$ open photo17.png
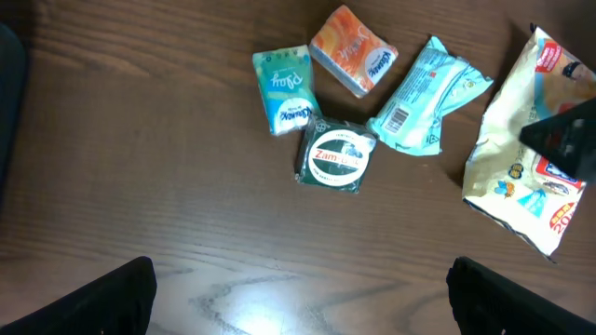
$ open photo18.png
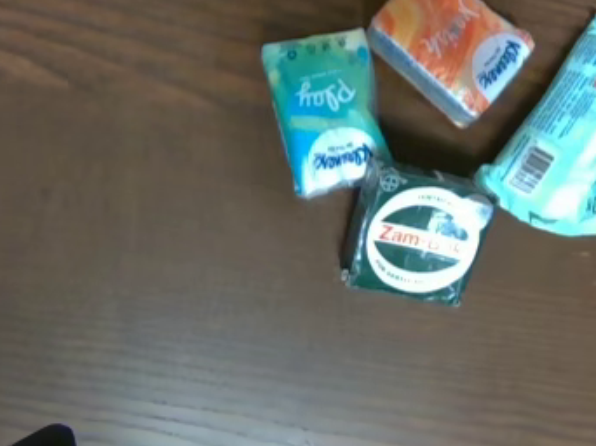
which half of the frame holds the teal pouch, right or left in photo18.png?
right
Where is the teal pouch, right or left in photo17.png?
right
